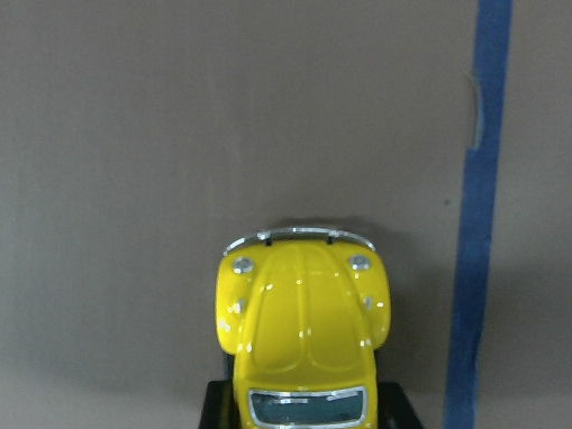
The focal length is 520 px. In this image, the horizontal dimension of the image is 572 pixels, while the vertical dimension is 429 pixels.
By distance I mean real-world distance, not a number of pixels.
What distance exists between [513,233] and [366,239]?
46mm

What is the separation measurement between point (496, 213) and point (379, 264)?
0.140 feet

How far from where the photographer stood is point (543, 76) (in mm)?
159

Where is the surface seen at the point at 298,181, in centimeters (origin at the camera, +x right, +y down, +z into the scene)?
(0.4, -1.0, 15.8)

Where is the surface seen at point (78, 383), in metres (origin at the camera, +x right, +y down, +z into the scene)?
(-0.066, 0.054, 0.162)

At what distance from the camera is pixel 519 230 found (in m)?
0.16

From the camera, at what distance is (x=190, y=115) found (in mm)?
153

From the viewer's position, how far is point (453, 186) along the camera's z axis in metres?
0.16

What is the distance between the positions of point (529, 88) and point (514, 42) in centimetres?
1.4

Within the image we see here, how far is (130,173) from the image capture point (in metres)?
0.15

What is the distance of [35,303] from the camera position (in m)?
0.16

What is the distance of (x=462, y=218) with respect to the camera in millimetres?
162

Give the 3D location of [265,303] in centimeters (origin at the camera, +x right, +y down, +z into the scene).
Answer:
(-0.6, 2.5, 14.3)

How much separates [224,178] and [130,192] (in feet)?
0.09

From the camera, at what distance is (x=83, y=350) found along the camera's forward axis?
0.16 metres

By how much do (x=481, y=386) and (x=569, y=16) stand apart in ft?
0.38

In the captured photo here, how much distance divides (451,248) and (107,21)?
123 mm

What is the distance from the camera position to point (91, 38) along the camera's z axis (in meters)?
0.15
